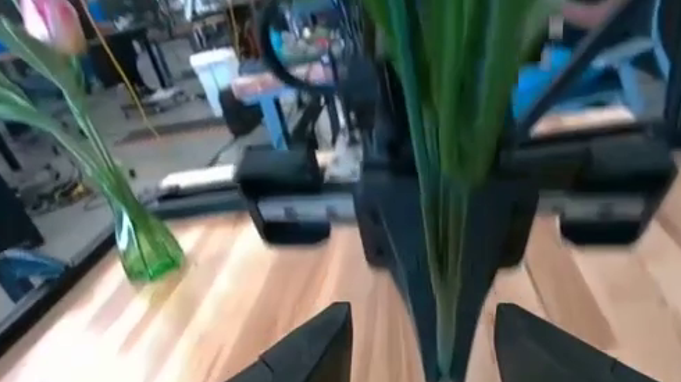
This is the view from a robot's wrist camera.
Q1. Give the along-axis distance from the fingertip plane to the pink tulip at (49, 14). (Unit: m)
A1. 0.275 m

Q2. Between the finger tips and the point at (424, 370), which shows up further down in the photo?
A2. the point at (424, 370)

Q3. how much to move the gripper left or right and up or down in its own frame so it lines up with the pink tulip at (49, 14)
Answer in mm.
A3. 264 mm to the left / 106 mm up

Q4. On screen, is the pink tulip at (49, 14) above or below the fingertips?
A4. above

